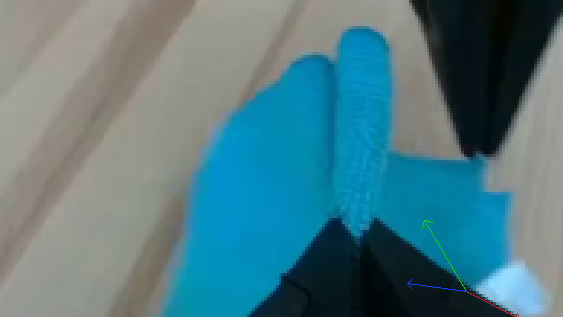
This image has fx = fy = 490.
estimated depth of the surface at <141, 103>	8 in.
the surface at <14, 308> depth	6 in.
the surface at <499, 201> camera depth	8 in.
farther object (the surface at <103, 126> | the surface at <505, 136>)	The surface at <103, 126>.
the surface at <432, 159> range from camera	8 in.
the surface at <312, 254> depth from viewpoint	3 in.
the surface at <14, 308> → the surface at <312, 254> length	5 in.
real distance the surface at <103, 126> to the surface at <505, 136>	6 in.
